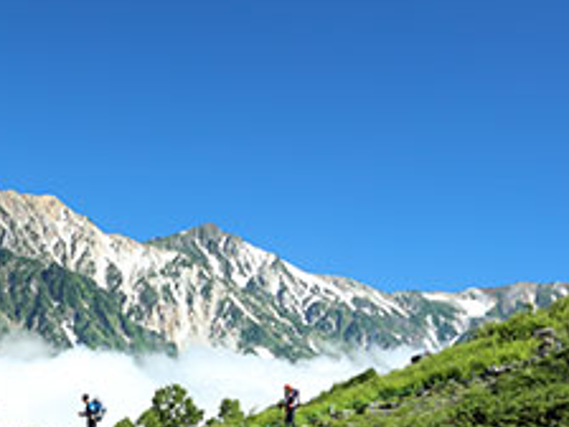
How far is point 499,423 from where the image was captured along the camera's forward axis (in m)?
44.9

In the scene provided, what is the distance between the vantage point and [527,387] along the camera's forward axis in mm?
52076

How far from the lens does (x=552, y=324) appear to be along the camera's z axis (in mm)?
68523

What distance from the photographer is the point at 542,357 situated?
5772cm
